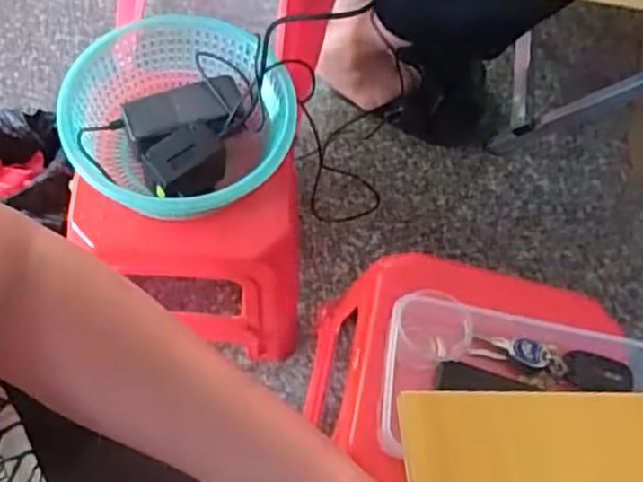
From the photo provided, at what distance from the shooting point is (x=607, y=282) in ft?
3.64

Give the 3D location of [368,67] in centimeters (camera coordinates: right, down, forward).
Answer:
(6.8, -27.0, 108.1)

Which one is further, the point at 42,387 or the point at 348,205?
the point at 348,205

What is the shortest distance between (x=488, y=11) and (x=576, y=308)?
367 mm

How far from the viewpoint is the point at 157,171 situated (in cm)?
68.4

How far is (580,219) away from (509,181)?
0.372ft

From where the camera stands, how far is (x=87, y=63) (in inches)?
27.84

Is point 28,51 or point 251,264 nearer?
point 251,264

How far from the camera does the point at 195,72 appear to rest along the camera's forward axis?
0.79 metres

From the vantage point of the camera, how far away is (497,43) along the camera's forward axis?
0.95 meters

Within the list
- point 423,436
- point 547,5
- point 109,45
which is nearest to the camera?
point 423,436

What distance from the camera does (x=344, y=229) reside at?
106.9 cm

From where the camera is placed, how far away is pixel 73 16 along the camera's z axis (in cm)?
119.4

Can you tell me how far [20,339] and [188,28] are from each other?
1.703 feet

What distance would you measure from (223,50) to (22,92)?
52.0 centimetres

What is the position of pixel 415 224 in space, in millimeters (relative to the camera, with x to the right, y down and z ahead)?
(135, -29, 1104)

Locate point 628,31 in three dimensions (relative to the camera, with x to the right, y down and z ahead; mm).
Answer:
(514, -367, 1292)

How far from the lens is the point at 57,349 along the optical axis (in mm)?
324

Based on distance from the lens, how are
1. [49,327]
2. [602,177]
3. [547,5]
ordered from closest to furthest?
[49,327]
[547,5]
[602,177]

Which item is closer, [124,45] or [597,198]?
[124,45]

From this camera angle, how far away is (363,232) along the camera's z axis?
42.09 inches

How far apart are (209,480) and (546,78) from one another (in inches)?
43.90

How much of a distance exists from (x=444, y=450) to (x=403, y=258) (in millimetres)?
334
